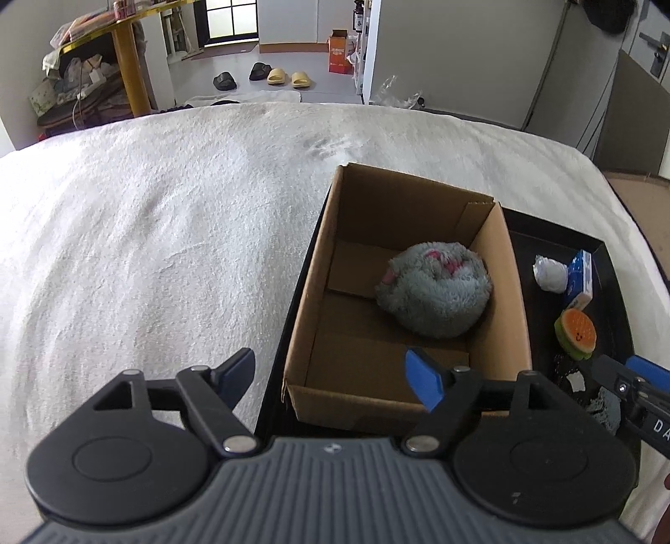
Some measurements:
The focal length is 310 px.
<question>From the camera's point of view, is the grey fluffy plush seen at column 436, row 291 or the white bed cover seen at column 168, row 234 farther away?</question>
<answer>The white bed cover.</answer>
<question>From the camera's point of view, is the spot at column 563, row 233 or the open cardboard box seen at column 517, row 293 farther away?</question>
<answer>The spot at column 563, row 233.</answer>
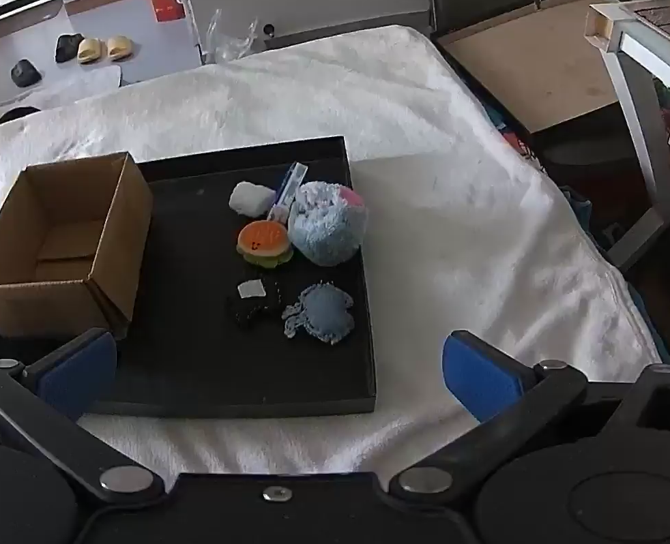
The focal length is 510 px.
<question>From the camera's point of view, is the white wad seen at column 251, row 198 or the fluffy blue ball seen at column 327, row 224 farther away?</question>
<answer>The white wad.</answer>
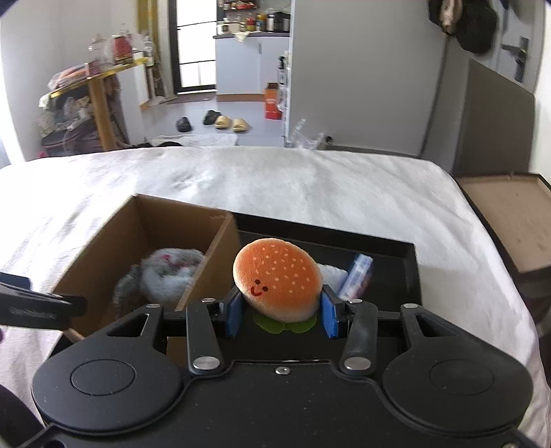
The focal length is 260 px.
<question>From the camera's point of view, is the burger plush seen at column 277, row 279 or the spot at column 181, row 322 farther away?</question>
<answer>The burger plush seen at column 277, row 279.</answer>
